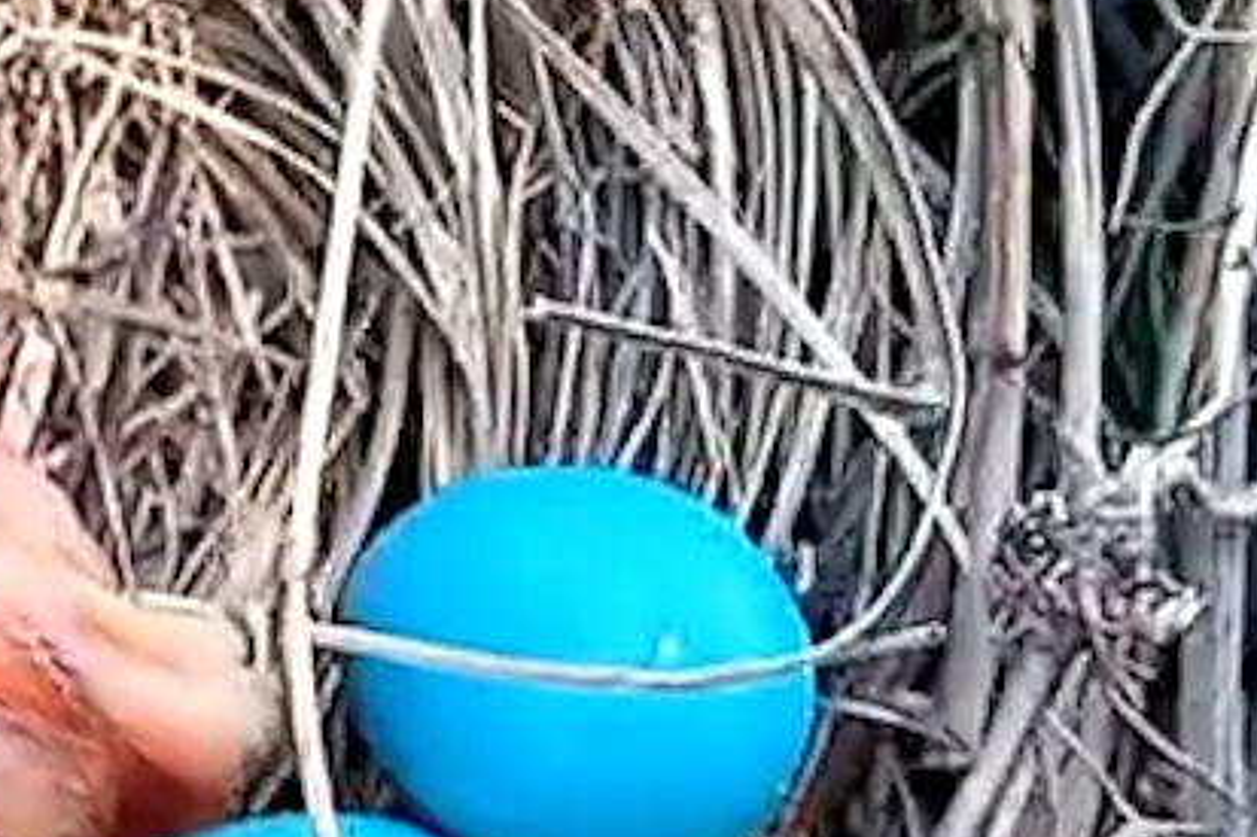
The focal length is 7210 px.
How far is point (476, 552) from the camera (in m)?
0.263
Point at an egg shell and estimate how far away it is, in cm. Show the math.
Pixel: (582, 735)
Endpoints: (366, 555), (789, 795)
Span in pixels = √((789 − 366)² + (795 − 555)²) = 486 px
Actual span ≈ 1.8 cm
Distance = focal length × actual span ÷ span in pixels = 7210 × 1.8 ÷ 486 = 26.7 cm
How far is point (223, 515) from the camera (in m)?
0.286
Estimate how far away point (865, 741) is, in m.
0.267
